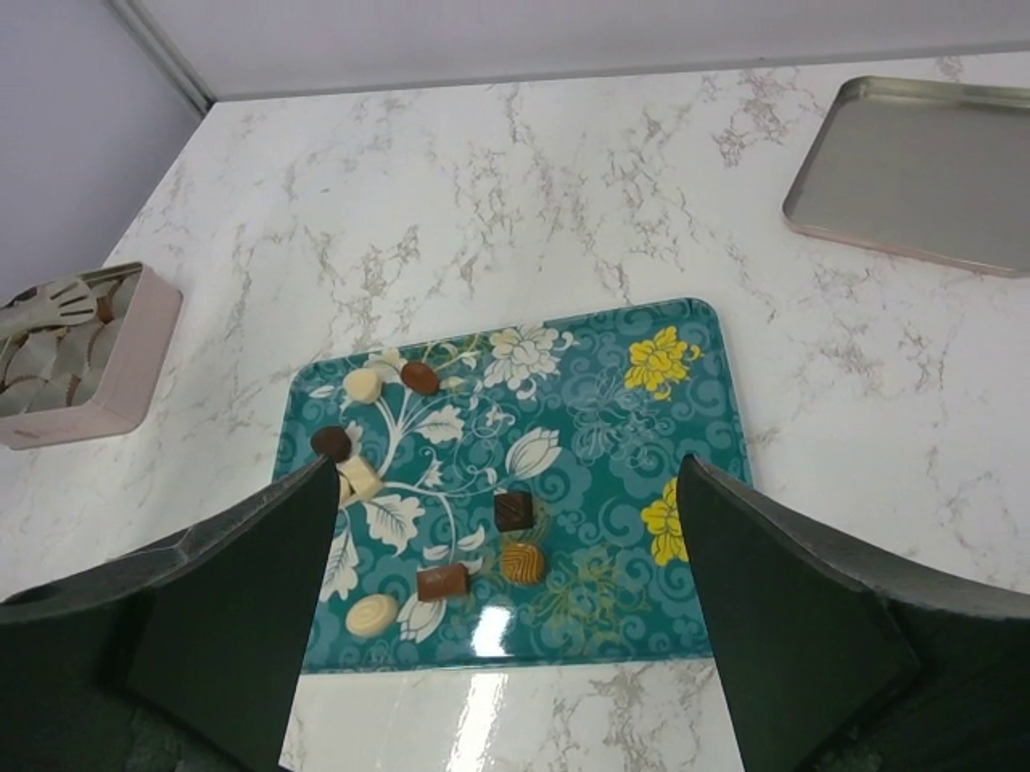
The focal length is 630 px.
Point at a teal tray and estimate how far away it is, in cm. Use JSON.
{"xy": [644, 467], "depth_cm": 45.2}
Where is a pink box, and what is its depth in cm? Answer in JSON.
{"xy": [97, 410], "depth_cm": 59.1}
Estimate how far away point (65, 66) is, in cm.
78.0
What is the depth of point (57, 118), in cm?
77.9
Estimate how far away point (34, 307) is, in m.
0.709
